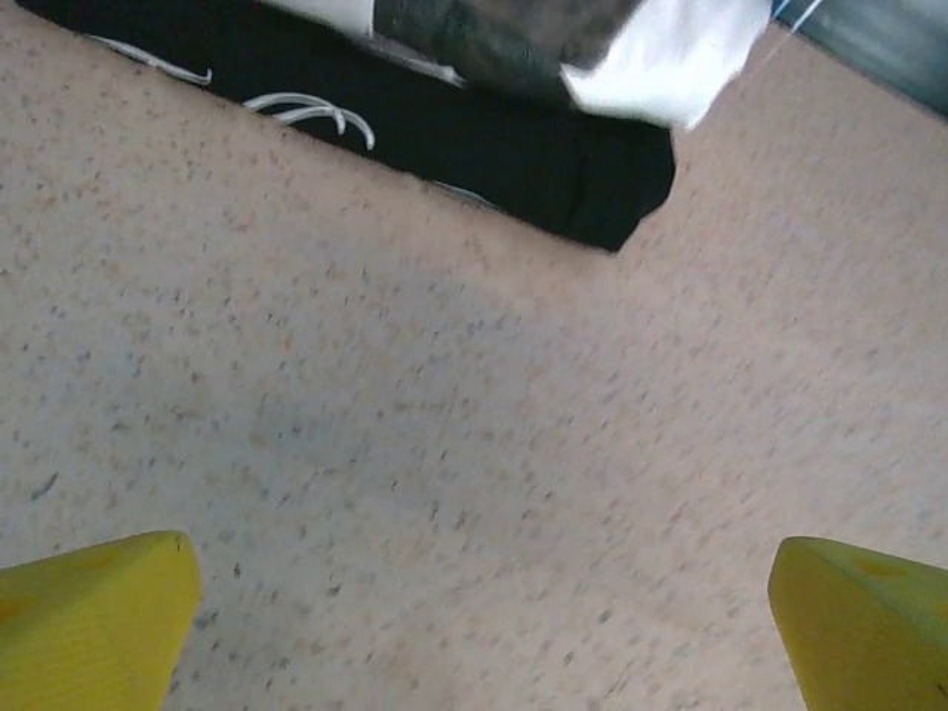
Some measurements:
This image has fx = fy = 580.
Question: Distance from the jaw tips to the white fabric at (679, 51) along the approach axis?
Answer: roughly 15.9 cm

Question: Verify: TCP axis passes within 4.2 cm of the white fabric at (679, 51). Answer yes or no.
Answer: no

